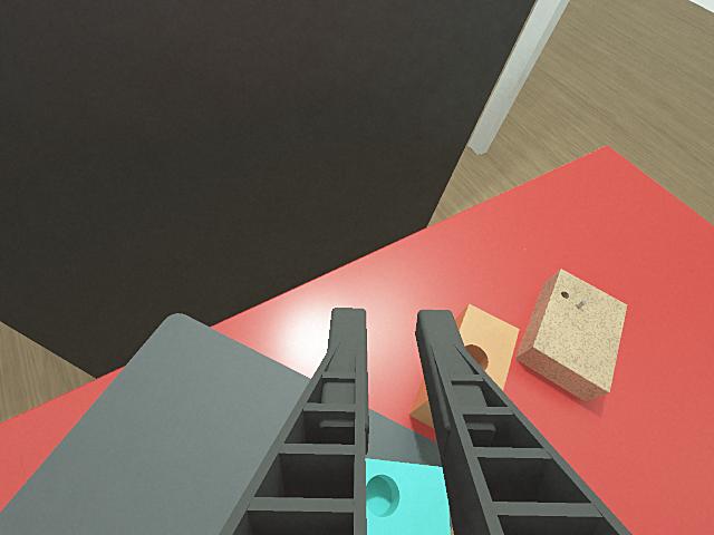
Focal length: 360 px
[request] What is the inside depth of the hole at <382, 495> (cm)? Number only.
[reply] 2.8
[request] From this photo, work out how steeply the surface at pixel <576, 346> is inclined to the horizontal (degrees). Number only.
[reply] 0
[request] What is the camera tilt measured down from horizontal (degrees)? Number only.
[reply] 56
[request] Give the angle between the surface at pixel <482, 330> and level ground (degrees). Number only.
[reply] 0
